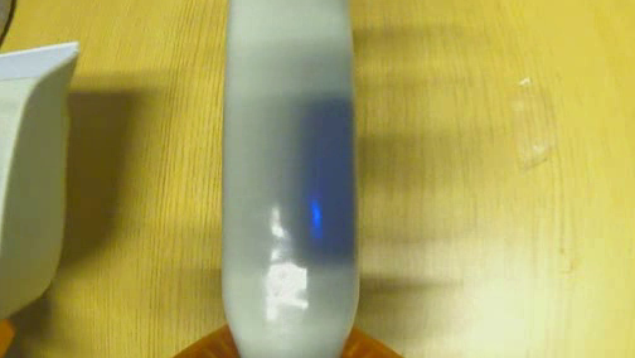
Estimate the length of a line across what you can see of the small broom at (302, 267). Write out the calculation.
True size ~ 3.3 cm
Endpoints: (222, 267), (357, 267)
Apparent size = 357 - 222 = 135 px
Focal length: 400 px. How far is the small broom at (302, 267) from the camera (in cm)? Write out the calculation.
Depth = focal length * true size / apparent size = 400 * 3.3 / 135 = 9.8 cm
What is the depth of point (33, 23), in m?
0.312
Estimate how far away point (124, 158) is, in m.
0.252
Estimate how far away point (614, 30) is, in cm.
20.1
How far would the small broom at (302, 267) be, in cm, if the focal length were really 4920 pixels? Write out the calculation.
Depth = focal length * true size / apparent size = 4920 * 3.3 / 135 = 120.3 cm
